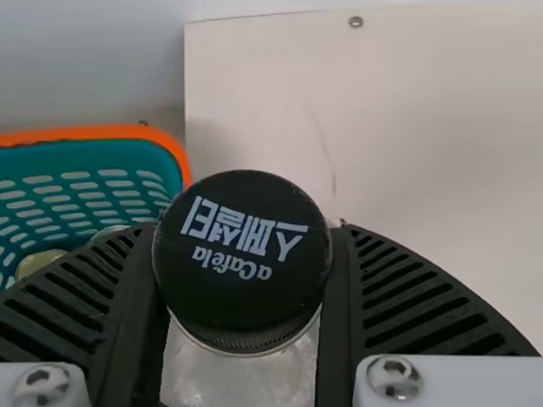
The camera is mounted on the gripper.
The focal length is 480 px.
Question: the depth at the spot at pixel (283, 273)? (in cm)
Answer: 10 cm

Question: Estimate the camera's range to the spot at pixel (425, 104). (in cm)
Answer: 43 cm

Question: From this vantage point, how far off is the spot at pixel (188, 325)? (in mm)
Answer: 104 mm

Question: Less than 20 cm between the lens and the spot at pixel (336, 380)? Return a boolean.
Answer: true

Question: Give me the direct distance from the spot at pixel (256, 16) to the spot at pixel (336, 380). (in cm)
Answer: 45 cm

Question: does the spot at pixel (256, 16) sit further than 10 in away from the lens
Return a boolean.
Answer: true

